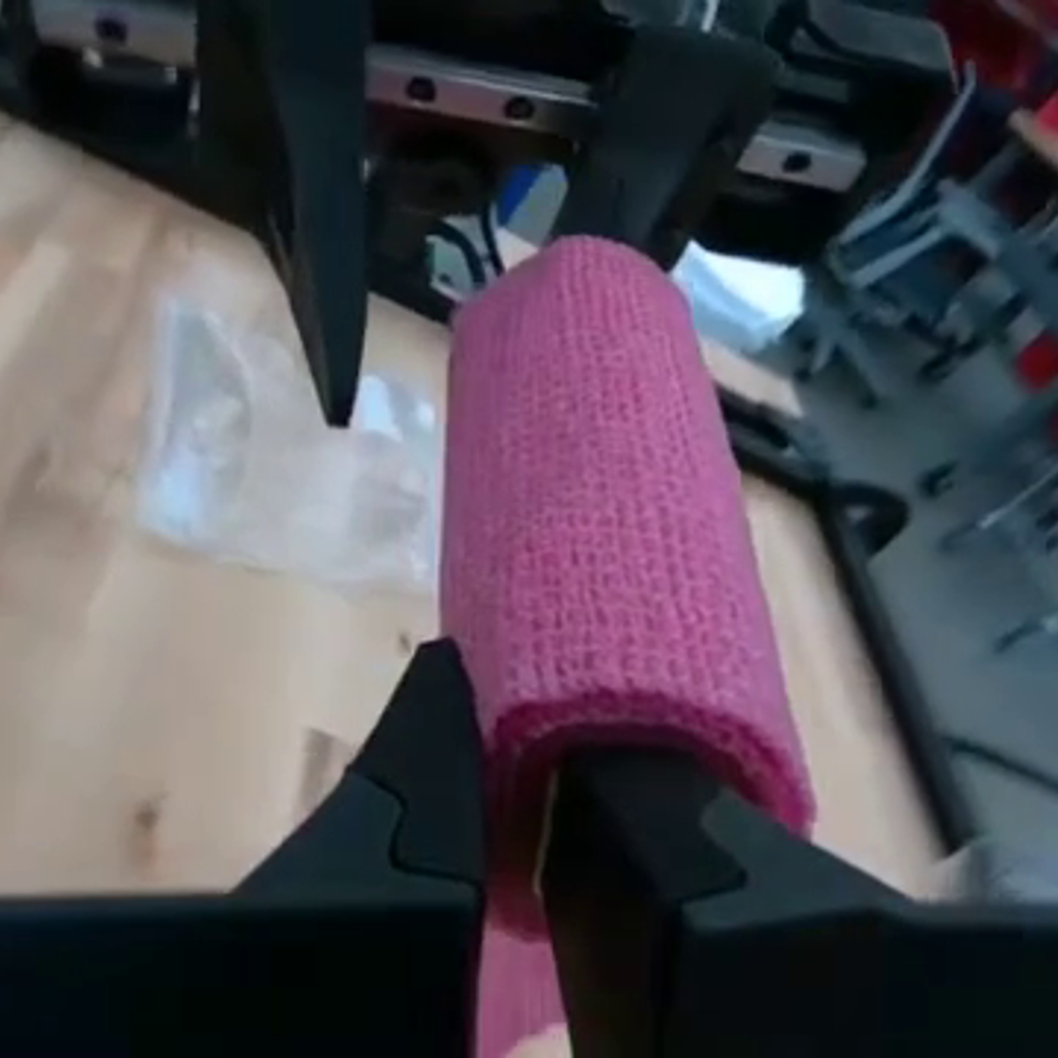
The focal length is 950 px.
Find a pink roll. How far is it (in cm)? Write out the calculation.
Location: (603, 612)
Opposite edges: (452, 640), (766, 610)
Span in pixels = √((766 - 452)² + (640 - 610)²) = 315 px
Actual span ≈ 3.3 cm
Depth = focal length · actual span / span in pixels = 950 · 3.3 / 315 = 10.0 cm
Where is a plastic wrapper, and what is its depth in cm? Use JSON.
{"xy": [283, 495], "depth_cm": 43.2}
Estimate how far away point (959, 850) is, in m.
0.47
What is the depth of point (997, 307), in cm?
341.1
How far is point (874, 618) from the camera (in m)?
0.60
